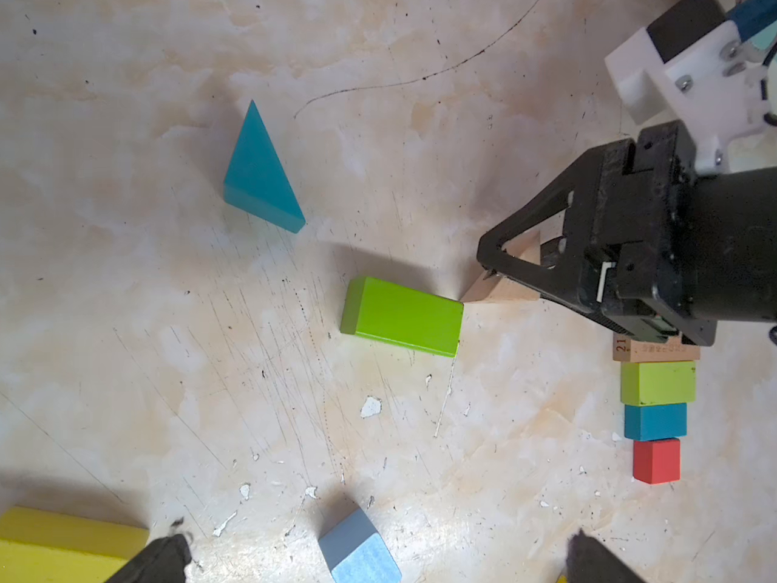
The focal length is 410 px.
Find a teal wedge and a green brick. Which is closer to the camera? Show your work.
Teal wedge: at (261, 172), depth: about 18.8 cm
Green brick: at (402, 316), depth: about 21.2 cm
Depths: 18.8 < 21.2
Closer: teal wedge
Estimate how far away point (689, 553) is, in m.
0.335
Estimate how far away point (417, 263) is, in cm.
24.9
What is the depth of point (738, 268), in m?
0.152
